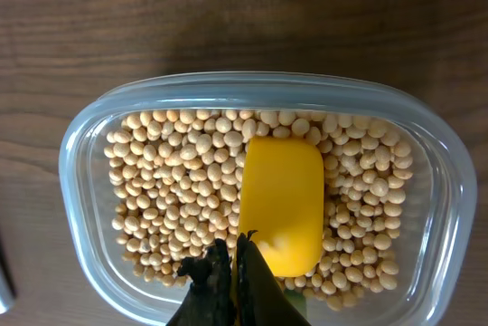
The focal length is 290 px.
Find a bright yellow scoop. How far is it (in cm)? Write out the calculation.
Location: (283, 185)
Opposite edges: (278, 275), (284, 138)
Size in the image = √((284 − 278)² + (275 − 138)²) = 137 px
True size ≈ 5.6 cm
Depth = focal length × true size / size in the image = 290 × 5.6 / 137 = 11.9 cm
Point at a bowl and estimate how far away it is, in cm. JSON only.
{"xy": [429, 245], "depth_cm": 11.3}
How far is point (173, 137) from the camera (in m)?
0.13
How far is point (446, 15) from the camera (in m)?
0.14
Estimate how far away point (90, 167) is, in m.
0.14
